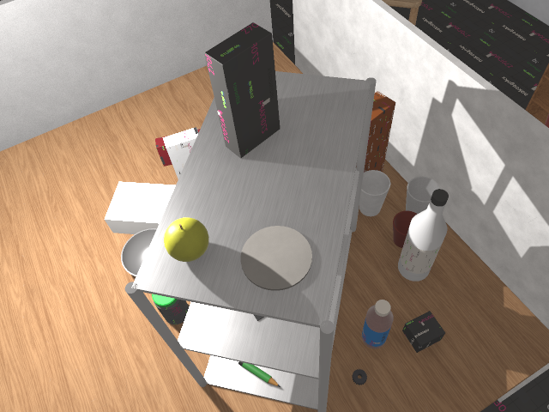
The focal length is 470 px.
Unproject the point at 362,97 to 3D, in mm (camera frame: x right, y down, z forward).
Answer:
(150, -185, 805)

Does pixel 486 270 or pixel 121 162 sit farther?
pixel 121 162

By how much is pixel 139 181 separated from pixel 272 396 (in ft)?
2.35

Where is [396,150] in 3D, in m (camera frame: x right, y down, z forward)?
(0.387, -0.175, 1.496)

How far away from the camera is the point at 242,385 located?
1.02 m

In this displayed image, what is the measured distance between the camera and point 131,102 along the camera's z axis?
1.57 m

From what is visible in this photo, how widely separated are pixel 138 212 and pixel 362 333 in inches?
24.97

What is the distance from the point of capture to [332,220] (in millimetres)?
669

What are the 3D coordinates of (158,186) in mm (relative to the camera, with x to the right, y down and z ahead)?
(-312, -52, 1270)

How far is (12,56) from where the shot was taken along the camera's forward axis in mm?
1295

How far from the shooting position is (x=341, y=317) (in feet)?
3.61

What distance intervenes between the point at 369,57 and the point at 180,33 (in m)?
0.60

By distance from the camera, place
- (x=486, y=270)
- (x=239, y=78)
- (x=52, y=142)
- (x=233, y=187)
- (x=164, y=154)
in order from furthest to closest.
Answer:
(x=52, y=142) > (x=164, y=154) > (x=486, y=270) > (x=233, y=187) > (x=239, y=78)

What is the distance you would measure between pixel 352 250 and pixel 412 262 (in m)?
0.17

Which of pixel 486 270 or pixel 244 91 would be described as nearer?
pixel 244 91

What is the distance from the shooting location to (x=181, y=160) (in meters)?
1.27

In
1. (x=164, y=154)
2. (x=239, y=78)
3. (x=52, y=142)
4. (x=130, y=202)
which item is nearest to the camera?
(x=239, y=78)

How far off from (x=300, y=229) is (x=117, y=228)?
2.447ft

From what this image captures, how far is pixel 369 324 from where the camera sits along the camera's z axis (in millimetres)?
963

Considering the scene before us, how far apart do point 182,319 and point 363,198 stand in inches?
20.83

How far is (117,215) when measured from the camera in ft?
4.02

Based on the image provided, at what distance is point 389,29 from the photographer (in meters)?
1.25
